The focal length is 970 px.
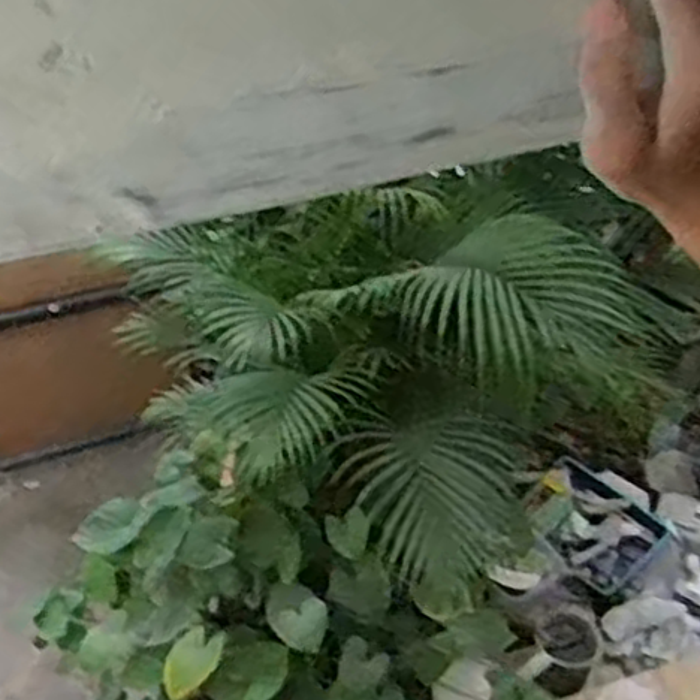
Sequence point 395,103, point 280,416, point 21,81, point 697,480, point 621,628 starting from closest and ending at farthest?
point 21,81 → point 395,103 → point 280,416 → point 621,628 → point 697,480

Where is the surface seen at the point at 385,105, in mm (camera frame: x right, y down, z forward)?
(13, -89, 346)

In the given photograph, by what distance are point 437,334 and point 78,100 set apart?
4.171 feet

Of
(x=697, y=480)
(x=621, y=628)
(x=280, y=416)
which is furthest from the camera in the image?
(x=697, y=480)

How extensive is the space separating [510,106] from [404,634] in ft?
5.35

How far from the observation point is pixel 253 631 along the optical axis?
1.88m

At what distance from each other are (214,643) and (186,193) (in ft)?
4.78

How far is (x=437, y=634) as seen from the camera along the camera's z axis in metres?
1.85

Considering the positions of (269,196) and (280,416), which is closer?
(269,196)

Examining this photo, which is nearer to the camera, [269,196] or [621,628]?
[269,196]

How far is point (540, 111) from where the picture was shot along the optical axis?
1.220 feet

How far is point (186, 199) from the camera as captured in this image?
0.34m

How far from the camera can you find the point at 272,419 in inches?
70.08

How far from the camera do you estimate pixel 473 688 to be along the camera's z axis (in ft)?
6.41

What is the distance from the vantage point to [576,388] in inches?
106.90

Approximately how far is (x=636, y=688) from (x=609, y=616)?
0.626 feet

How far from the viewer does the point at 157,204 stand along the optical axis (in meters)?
0.34

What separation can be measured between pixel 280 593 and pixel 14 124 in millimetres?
1605

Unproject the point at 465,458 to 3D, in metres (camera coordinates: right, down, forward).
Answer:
(0.197, 0.183, 1.713)

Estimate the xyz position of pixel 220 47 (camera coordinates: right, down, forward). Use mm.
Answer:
(-42, -99, 308)

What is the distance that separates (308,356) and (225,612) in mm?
535

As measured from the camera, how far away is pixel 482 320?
4.916 ft

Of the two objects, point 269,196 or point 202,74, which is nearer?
point 202,74
